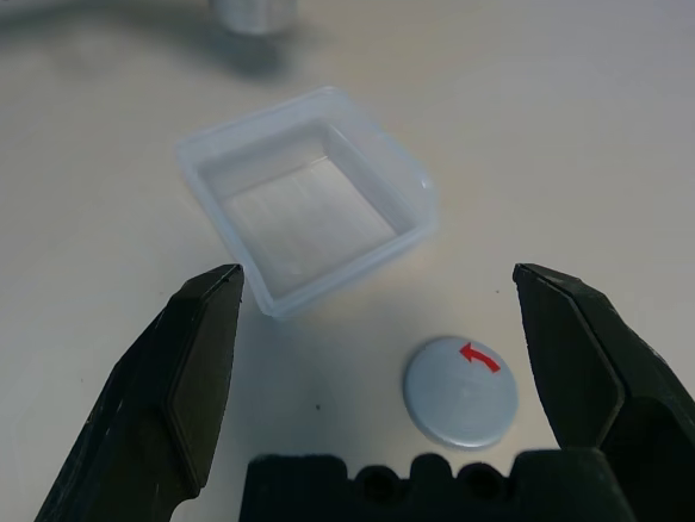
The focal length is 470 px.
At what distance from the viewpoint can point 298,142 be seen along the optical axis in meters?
0.297

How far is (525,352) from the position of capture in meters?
0.238

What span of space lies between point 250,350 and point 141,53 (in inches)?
11.74

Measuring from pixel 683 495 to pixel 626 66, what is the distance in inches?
16.53

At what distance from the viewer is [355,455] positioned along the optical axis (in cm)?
20.8

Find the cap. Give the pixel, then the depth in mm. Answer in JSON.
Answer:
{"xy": [461, 395], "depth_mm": 220}

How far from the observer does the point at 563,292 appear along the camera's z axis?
0.102m

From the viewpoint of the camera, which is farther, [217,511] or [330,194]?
[330,194]

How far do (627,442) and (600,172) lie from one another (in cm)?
28.1

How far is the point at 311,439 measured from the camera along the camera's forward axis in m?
0.211

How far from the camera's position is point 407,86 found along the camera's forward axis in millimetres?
367

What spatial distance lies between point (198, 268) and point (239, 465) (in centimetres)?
11.0

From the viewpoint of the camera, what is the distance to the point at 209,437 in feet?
0.302

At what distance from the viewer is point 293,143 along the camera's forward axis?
29.6 cm

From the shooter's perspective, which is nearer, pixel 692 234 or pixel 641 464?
pixel 641 464

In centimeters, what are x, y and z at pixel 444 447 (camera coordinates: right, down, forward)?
(4.3, 8.4, 21.1)

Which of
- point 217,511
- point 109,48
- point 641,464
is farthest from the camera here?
point 109,48

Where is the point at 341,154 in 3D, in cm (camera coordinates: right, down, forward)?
(-0.4, -7.1, 30.9)
